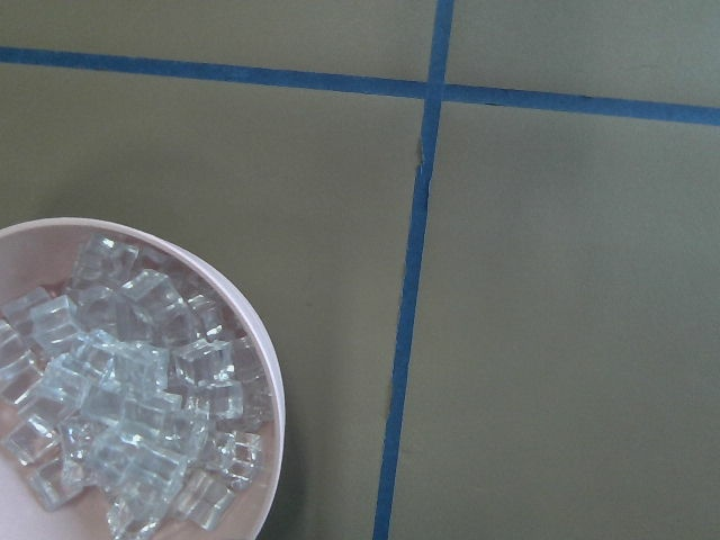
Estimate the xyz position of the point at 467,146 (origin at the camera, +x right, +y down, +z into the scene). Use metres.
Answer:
(0.064, -0.074, 0.316)

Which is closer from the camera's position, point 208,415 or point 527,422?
point 208,415

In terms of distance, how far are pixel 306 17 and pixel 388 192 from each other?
118mm

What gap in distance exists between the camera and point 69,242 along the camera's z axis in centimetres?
27.4

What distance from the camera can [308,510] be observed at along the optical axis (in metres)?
0.344

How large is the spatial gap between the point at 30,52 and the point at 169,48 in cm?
9.4

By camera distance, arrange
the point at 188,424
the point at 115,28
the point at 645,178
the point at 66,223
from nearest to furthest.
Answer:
the point at 66,223
the point at 188,424
the point at 645,178
the point at 115,28

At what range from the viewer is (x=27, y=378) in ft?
0.972

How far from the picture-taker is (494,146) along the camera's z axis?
314 millimetres

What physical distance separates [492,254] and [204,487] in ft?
0.711

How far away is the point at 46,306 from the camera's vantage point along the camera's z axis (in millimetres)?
289

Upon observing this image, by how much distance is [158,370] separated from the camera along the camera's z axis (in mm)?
280

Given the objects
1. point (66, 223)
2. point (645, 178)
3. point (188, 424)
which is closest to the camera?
point (66, 223)

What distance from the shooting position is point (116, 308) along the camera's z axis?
288 mm

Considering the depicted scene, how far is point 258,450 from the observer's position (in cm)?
29.7

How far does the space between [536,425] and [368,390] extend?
107 mm

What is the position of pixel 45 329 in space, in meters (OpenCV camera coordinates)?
(-0.175, 0.034, 0.288)

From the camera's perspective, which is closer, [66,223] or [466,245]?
[66,223]

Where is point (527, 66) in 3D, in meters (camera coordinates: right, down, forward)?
(0.098, -0.119, 0.308)

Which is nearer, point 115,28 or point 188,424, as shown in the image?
point 188,424

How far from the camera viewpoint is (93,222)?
238 millimetres

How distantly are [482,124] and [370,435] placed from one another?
0.681ft

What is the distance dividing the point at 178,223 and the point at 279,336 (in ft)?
0.323
